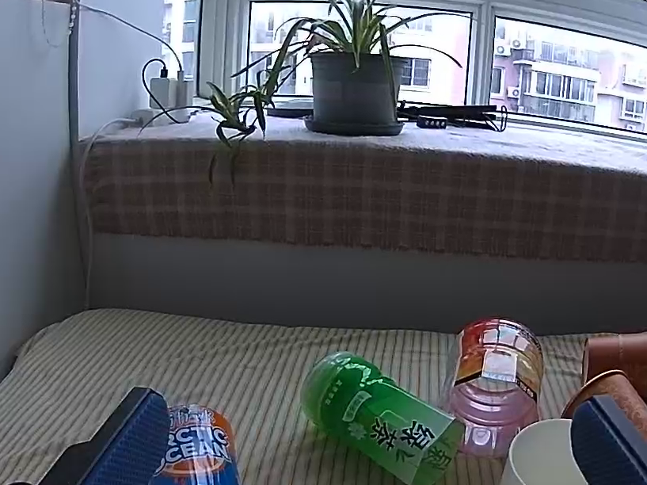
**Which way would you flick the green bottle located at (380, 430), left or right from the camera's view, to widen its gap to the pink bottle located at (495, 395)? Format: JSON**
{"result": "left"}

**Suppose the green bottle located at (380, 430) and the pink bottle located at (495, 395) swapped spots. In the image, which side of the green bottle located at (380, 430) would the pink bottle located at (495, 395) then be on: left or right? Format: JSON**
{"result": "left"}

